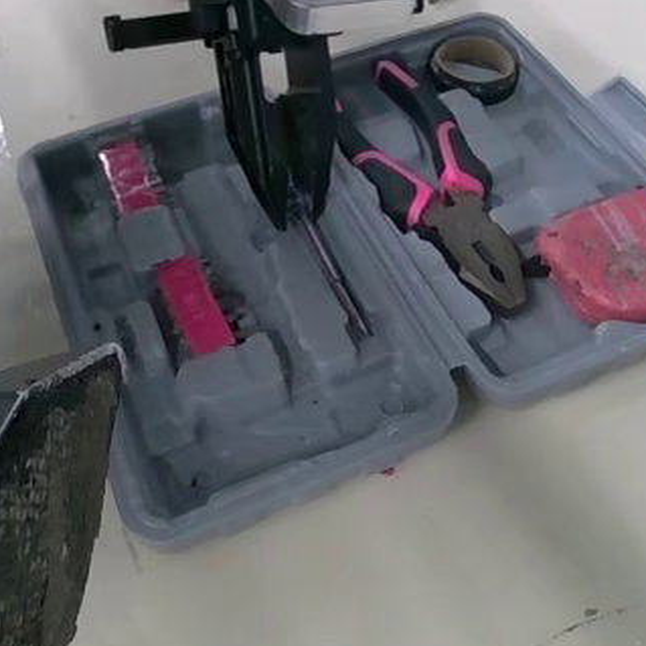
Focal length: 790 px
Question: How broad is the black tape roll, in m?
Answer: roughly 0.043 metres

